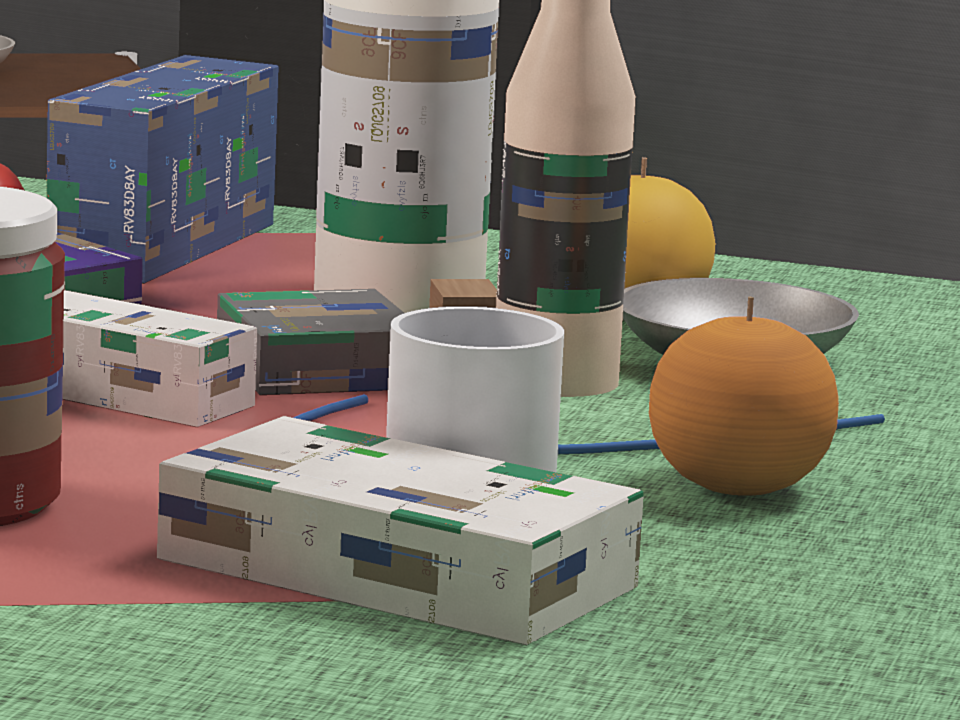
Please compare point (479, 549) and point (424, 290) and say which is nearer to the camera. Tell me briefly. The nearer one is point (479, 549).
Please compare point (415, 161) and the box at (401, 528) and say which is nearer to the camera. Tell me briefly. The nearer one is the box at (401, 528).
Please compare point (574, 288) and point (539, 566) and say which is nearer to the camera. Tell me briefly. The nearer one is point (539, 566).
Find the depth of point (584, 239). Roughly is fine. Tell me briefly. Estimated at 5 ft.
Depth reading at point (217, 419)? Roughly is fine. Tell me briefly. The camera is 5 ft from point (217, 419).
